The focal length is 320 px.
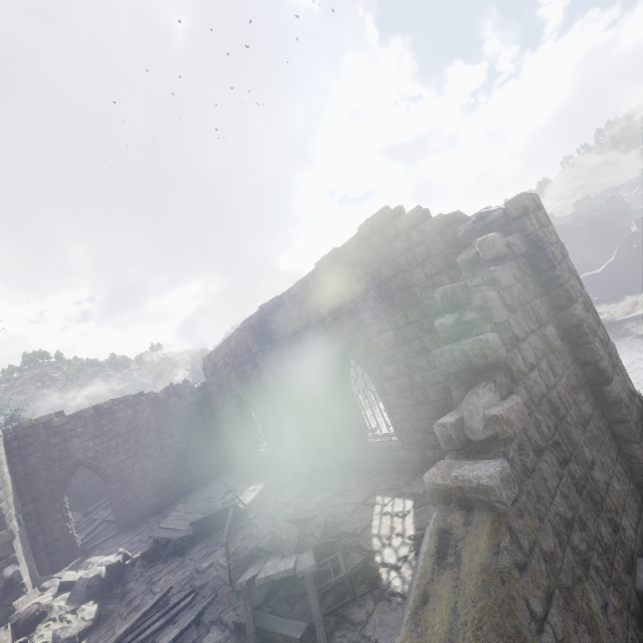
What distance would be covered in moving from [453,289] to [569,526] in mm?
3227

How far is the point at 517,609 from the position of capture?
273 centimetres

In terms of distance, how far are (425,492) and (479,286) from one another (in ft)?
18.9

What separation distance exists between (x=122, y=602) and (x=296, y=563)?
6799mm

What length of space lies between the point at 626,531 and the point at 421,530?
3.43 m

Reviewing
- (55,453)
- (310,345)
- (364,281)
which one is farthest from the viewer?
(55,453)

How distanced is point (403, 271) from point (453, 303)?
3364 mm

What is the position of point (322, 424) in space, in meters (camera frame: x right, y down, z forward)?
(0.02, 3.89, 12.15)

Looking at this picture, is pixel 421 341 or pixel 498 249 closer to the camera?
pixel 498 249

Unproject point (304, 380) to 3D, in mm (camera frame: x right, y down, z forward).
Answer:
(-630, 2234, 12219)

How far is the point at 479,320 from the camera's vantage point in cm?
447

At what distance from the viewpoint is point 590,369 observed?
565cm

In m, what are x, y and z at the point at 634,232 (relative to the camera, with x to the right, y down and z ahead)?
(32.85, -9.33, 33.75)

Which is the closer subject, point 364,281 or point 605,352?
point 605,352

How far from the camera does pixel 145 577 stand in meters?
10.3

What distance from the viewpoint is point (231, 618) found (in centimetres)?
657

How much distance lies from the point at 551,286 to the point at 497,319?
2.35m

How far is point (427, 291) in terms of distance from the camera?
7816mm

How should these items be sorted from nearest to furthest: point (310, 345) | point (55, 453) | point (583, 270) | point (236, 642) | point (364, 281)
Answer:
point (236, 642) < point (364, 281) < point (310, 345) < point (55, 453) < point (583, 270)

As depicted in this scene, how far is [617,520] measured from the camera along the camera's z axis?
4.55 meters

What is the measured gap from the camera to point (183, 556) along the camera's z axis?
10562 millimetres

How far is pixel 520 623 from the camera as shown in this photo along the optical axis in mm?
2695

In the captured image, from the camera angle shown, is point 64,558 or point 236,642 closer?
point 236,642
